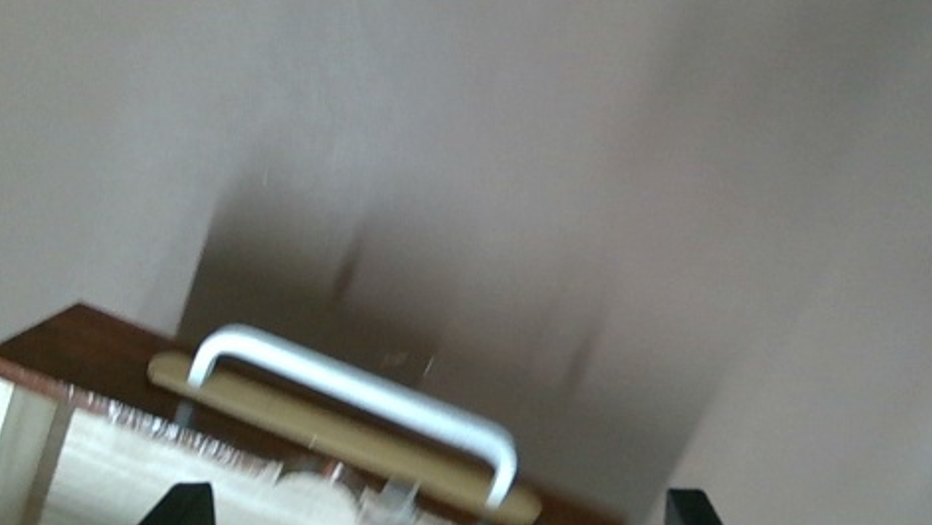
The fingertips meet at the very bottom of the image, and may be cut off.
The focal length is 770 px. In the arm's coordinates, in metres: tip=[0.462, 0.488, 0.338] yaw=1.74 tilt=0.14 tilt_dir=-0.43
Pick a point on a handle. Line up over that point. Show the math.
Handle: pixel (442, 422)
Where the gripper would land: (517, 199)
Gap right in the picture ≈ -0.031 m
Gap up in the picture ≈ -0.080 m
Picture right, in the arm's axes = (cos(yaw), sin(yaw)) = (cos(1.74), sin(1.74)) = (-0.168, 0.986)
Picture up, in the arm's axes = (-sin(yaw), cos(yaw)) = (-0.986, -0.168)
Move = gap right × picture right + gap up × picture up = -0.031 × (-0.168, 0.986) + (-0.080) × (-0.986, -0.168) = (0.084, -0.017) m
Target = tip + move = (0.462, 0.488) + (0.084, -0.017) = (0.546, 0.471) m
Length of the move = √(0.084² + (-0.017)²) = 0.086 m
Lined up already (within 0.02 m)? 0.086 ≥ 0.02, so no
